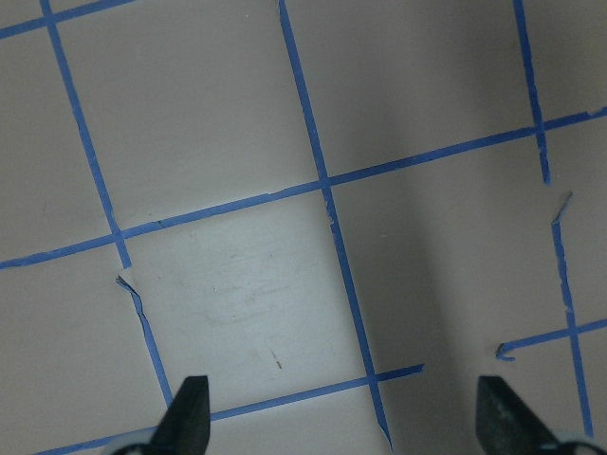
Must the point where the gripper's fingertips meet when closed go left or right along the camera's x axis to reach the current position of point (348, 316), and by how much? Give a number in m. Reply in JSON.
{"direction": "right", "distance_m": 0.037}

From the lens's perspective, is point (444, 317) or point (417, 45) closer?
point (417, 45)

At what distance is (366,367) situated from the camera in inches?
20.58

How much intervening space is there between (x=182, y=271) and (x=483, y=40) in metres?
0.415

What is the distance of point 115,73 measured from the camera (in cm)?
47.3

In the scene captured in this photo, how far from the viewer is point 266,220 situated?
19.53 inches

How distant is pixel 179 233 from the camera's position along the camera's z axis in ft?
1.637

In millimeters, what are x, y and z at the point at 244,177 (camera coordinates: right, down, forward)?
(-69, -57, 489)

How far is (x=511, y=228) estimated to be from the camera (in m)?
0.496

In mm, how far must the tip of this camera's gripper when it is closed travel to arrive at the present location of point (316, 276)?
346

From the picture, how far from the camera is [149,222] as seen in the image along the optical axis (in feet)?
1.631

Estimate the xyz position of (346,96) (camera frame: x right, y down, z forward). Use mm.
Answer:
(44, -144, 475)

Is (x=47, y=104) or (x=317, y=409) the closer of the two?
(x=47, y=104)

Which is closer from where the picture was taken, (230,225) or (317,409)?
(230,225)

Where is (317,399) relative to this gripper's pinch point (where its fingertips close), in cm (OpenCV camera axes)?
(0.1, 14.8, 36.9)

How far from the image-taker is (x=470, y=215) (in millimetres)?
494

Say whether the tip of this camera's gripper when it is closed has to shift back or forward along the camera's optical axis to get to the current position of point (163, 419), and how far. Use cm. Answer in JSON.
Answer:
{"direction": "back", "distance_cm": 4.2}

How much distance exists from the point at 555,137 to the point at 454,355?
271 millimetres

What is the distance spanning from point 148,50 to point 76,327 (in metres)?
0.326

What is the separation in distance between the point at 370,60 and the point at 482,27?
4.81 inches

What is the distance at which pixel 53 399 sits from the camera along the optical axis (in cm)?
53.0

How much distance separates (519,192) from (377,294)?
0.640 feet

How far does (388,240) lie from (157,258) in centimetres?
26.4

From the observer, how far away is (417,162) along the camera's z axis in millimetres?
486

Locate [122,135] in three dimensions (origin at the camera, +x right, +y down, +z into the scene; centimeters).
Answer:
(-20.1, -10.3, 48.3)
